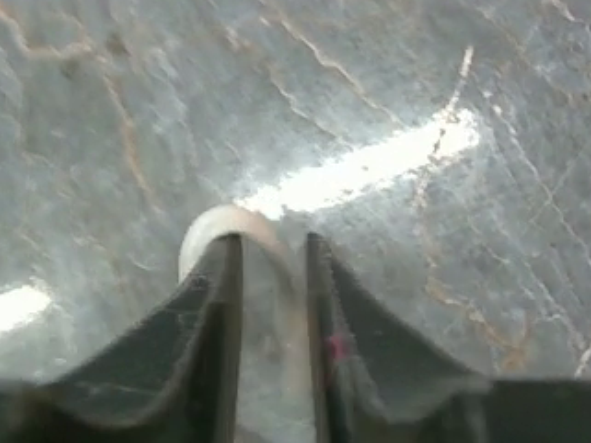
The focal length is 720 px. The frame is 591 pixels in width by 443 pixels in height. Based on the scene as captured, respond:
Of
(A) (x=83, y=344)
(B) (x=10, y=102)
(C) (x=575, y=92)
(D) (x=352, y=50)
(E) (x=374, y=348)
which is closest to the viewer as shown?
(E) (x=374, y=348)

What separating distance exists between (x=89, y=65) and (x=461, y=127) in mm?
174

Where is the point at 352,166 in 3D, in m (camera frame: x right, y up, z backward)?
(0.022, 0.022, -0.283)

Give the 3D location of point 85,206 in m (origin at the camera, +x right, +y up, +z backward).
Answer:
(-0.095, 0.007, -0.326)

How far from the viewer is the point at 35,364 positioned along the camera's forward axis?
330 mm

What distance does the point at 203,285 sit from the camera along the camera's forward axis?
115mm

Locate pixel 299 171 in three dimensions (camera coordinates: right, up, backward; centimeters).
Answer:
(0.1, 2.0, -29.0)

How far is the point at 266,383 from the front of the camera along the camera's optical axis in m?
0.290

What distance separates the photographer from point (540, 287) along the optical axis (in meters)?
0.256

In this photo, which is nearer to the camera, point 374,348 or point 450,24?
point 374,348

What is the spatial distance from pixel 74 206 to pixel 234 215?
81mm

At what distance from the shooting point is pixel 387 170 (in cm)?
27.7

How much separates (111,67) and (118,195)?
2.37 inches

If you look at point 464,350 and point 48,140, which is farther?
point 48,140

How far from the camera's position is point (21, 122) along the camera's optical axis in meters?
0.342

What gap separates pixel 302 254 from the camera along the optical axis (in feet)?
0.944

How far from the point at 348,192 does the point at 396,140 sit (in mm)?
27

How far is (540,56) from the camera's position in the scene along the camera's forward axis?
0.259m

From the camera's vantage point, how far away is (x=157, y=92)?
12.45 inches

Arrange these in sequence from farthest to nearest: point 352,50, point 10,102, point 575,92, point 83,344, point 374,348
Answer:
point 10,102 → point 83,344 → point 352,50 → point 575,92 → point 374,348

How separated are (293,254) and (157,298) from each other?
0.065 metres

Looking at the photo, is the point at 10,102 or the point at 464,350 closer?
the point at 464,350

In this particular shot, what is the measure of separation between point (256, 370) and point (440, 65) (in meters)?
0.140
